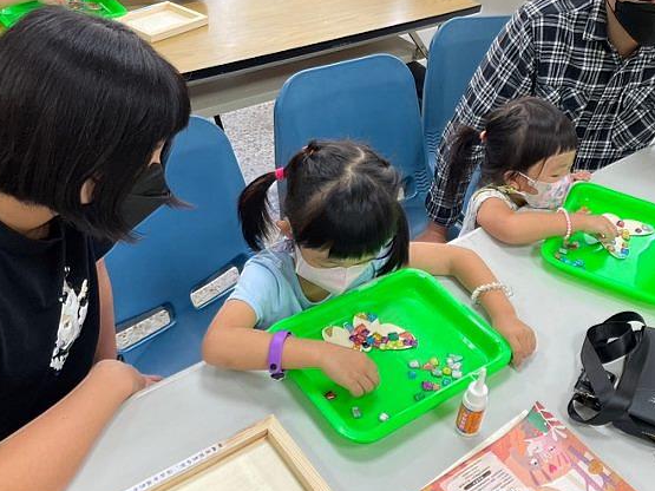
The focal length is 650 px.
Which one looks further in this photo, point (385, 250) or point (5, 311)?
point (385, 250)

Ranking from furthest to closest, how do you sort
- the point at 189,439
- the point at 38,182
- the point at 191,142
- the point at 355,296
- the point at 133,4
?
the point at 133,4 → the point at 191,142 → the point at 355,296 → the point at 189,439 → the point at 38,182

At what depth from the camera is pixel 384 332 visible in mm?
1011

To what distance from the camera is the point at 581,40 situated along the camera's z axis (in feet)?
4.77

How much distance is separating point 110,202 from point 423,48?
1.87m

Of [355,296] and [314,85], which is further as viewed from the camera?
[314,85]

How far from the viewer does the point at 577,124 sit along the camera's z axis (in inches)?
62.9

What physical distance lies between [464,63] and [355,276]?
43.6 inches

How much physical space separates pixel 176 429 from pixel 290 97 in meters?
0.88

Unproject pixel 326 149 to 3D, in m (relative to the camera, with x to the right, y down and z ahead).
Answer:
(0.00, -0.16, 1.05)

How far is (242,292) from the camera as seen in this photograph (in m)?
1.01

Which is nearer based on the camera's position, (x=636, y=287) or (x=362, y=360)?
(x=362, y=360)

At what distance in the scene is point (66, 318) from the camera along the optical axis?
0.96 metres

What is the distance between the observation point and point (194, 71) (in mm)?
1805

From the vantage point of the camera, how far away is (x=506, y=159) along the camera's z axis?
1.30 meters

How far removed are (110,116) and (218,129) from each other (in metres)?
0.67

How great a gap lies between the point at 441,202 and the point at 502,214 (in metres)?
0.40

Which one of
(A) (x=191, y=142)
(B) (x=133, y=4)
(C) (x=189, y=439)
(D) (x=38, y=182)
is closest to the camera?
(D) (x=38, y=182)

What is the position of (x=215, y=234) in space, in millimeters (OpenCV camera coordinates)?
(-238, -24, 1407)

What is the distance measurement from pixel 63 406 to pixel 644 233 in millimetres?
1070

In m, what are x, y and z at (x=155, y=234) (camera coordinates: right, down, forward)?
(-0.34, -0.02, 1.30)

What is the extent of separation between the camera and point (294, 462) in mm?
799

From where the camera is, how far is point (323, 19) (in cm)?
212
